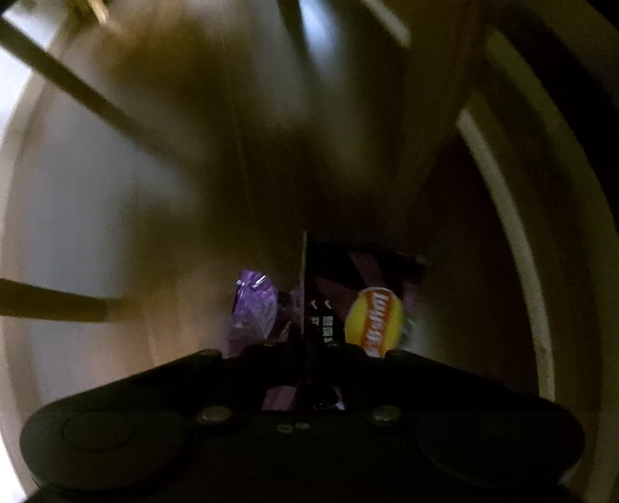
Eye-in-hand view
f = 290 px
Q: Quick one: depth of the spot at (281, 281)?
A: around 26.3 centimeters
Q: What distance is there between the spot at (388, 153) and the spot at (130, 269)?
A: around 32.5 centimeters
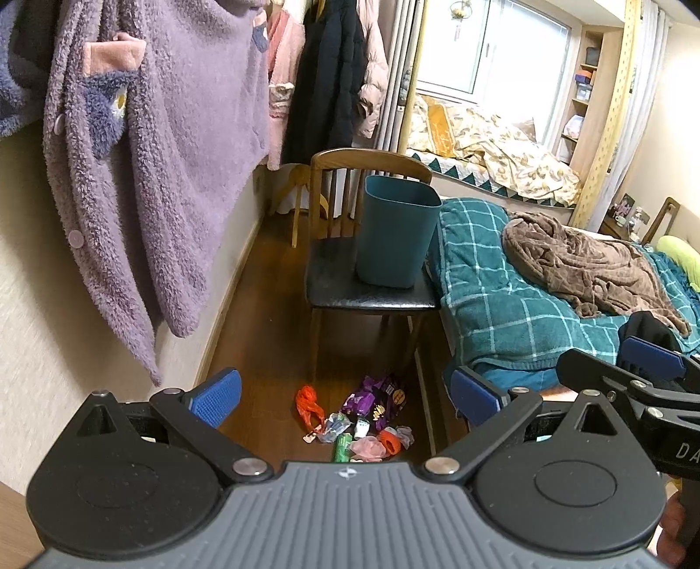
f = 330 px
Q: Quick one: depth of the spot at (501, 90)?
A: around 232.1 centimeters
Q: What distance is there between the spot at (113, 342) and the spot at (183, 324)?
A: around 20.6 centimeters
